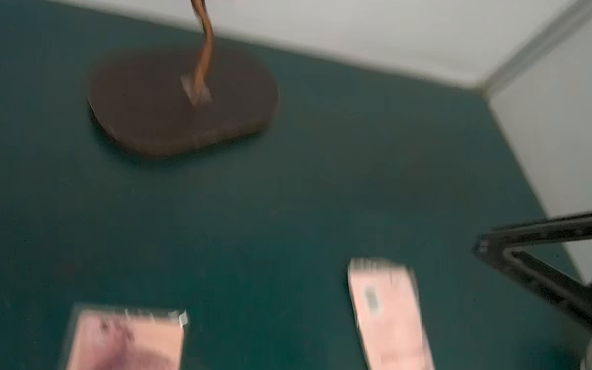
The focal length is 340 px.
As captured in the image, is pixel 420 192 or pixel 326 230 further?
pixel 420 192

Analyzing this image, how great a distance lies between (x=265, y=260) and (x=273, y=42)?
0.310 m

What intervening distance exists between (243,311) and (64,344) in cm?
14.1

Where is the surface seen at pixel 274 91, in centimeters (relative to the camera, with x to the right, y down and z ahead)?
(-2.9, -10.8, 43.6)

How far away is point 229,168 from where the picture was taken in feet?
1.215

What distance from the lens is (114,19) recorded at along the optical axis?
15.73 inches

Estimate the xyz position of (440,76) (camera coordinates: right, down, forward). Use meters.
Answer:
(0.255, -0.180, 0.658)

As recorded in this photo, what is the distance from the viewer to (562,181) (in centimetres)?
62.8

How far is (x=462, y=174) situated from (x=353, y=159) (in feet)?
0.686

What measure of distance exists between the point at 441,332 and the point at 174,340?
0.293 m

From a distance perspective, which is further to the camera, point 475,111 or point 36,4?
point 475,111

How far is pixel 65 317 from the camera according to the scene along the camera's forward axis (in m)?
0.236

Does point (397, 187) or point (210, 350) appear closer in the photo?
point (210, 350)

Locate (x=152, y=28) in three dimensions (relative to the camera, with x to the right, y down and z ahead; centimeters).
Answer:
(-17.7, -17.8, 42.0)

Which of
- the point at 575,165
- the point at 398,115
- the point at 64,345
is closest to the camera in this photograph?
the point at 64,345

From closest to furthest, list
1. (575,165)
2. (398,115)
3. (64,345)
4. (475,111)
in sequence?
(64,345) < (398,115) < (575,165) < (475,111)

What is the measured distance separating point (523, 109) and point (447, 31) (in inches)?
9.10

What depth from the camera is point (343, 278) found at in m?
0.367

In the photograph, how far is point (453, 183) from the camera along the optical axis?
54.2 cm

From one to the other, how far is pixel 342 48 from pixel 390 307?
0.364 meters

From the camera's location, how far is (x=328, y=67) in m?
0.544

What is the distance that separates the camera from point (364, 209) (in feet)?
1.413

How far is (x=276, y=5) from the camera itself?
46.1 cm
